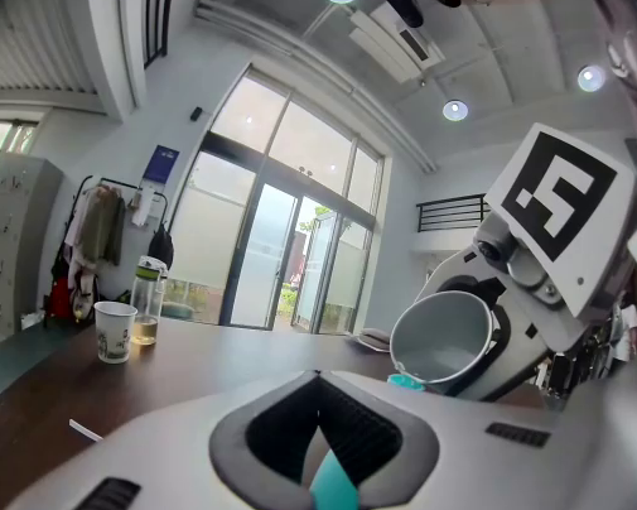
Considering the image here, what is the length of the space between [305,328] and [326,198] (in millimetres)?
2374

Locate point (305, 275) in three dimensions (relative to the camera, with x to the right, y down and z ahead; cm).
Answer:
(-24.0, 39.6, 359.4)

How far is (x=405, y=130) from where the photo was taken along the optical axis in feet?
12.145

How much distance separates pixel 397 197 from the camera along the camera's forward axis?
4.161m

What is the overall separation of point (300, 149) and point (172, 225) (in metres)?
2.383

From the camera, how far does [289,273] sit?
3.191 m

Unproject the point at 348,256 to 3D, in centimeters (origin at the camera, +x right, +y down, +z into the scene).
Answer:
(59.2, 3.4, 369.7)

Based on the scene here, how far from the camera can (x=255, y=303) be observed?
2674 mm

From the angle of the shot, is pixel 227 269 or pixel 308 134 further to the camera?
pixel 308 134

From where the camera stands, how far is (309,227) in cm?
352.4

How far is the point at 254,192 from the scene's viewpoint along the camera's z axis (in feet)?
8.783

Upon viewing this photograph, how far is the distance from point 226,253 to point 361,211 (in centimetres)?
266.4

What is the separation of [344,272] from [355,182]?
6.169 ft

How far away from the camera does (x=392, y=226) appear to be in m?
4.008

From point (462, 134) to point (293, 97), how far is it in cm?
413.7

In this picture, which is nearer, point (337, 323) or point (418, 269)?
point (337, 323)

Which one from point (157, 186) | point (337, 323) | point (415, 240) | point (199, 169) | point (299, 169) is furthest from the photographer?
point (415, 240)

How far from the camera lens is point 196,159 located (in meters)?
2.227

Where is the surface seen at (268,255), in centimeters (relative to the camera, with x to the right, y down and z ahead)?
(-76.1, 0.4, 281.8)

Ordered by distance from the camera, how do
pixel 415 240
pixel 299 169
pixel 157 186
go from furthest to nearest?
pixel 415 240 > pixel 299 169 > pixel 157 186

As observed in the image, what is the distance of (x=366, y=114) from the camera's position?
3.496m

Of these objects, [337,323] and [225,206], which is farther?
[337,323]

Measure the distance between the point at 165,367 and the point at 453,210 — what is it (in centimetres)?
510.5
